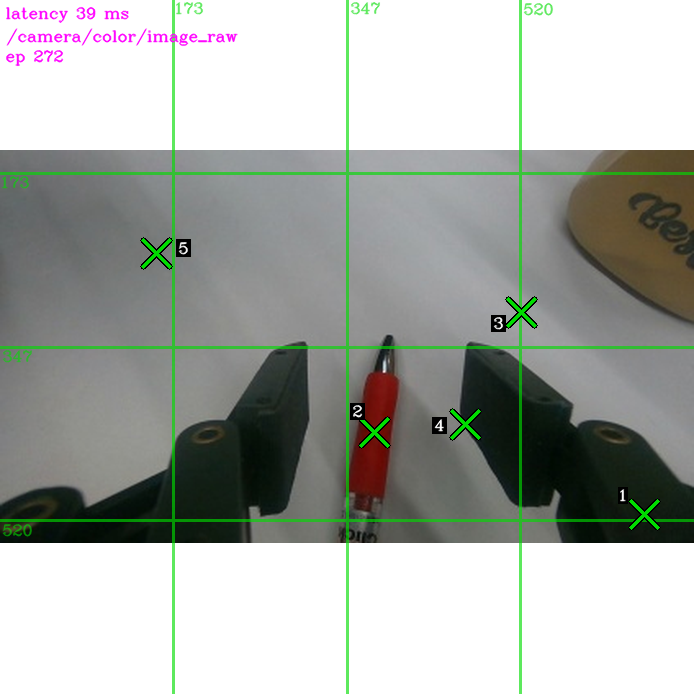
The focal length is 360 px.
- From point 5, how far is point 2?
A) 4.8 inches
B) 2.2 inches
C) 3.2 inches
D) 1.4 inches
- A
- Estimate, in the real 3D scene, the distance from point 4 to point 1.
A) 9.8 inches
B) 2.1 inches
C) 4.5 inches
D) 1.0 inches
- B
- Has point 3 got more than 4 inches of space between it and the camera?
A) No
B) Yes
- B
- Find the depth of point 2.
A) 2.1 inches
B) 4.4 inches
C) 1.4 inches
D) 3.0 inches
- B
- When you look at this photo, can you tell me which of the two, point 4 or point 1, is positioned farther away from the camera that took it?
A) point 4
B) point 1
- A
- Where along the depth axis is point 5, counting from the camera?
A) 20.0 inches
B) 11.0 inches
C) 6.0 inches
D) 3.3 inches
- C
